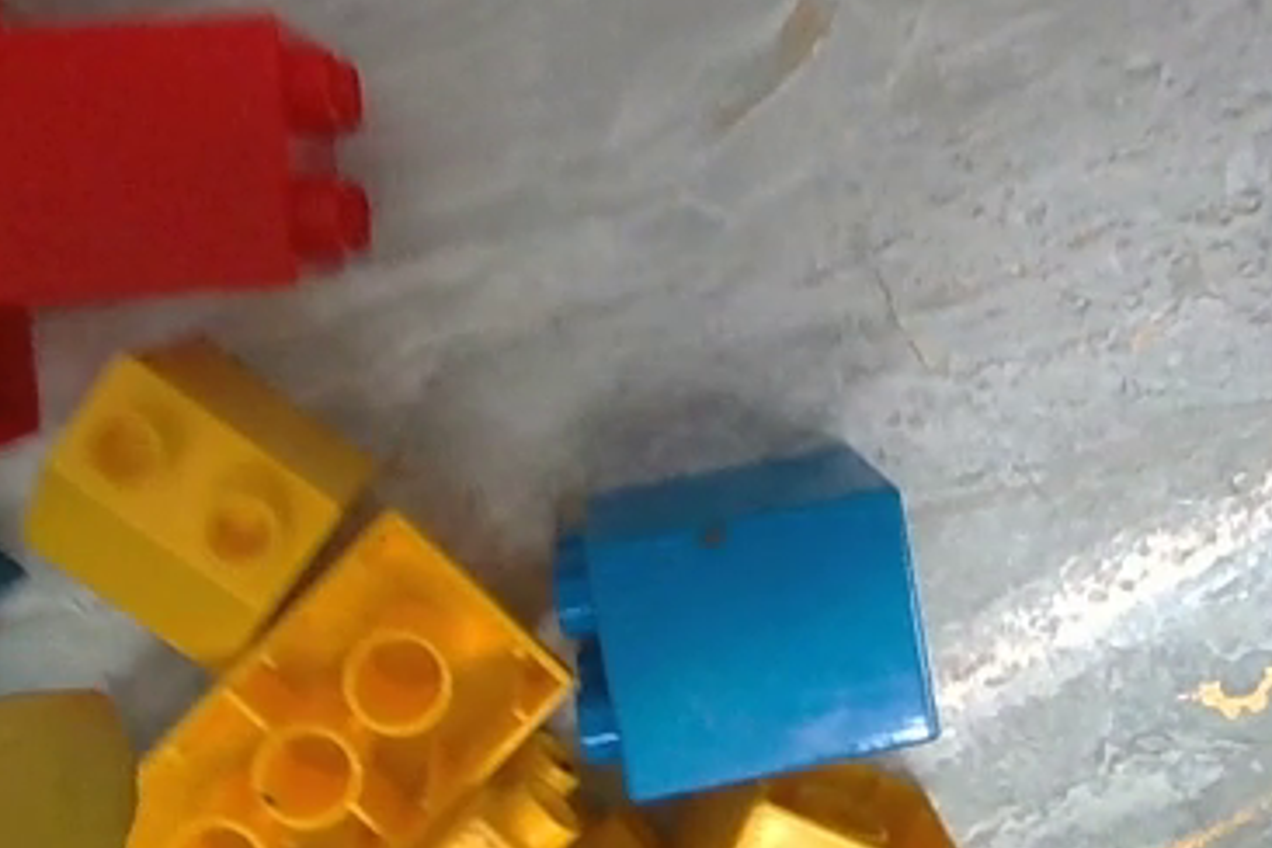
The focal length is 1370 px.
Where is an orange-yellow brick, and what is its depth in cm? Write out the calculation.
Location: (192, 495)
Opposite edges: (78, 414), (299, 571)
Apparent size = sqrt((299 - 78)^2 + (571 - 414)^2) = 271 px
True size ≈ 3.1 cm
Depth = focal length * true size / apparent size = 1370 * 3.1 / 271 = 15.7 cm
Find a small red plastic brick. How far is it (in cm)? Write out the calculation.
Location: (123, 161)
Opposite edges: (144, 22), (163, 289)
Apparent size = sqrt((163 - 144)^2 + (289 - 22)^2) = 268 px
True size ≈ 3.0 cm
Depth = focal length * true size / apparent size = 1370 * 3.0 / 268 = 15.3 cm
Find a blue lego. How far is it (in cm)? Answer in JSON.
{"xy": [742, 613], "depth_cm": 16.2}
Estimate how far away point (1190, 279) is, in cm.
19.9
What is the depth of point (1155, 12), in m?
0.20
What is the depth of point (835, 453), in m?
0.19
